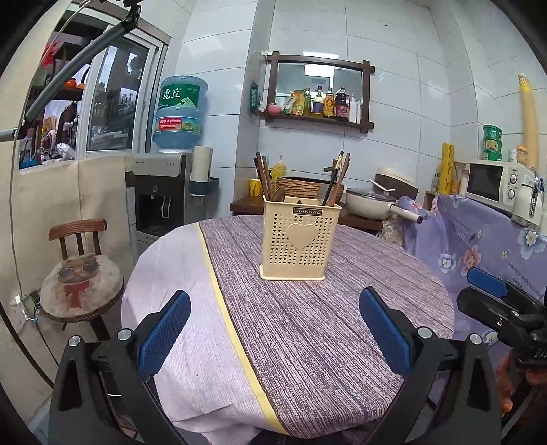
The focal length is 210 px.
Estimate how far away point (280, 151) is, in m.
1.382
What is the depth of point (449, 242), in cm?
89.7
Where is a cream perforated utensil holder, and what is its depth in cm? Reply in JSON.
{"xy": [299, 232], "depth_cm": 37.5}
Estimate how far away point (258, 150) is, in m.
1.407
